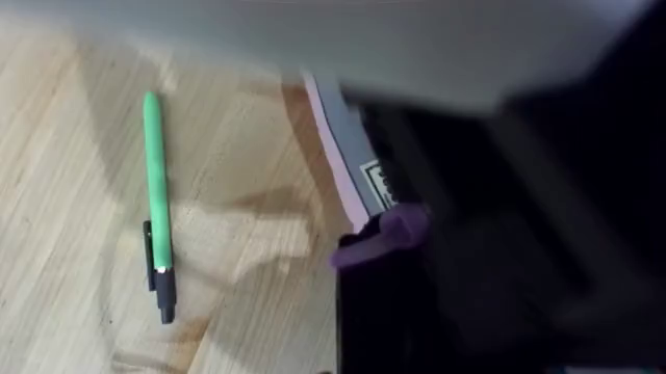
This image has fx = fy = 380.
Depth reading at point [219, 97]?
From where the picture was taken, point [219, 97] is about 10.0in away.
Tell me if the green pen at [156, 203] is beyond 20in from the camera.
No
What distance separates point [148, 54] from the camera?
Measured from the camera, point [148, 54] is 9.9in away.
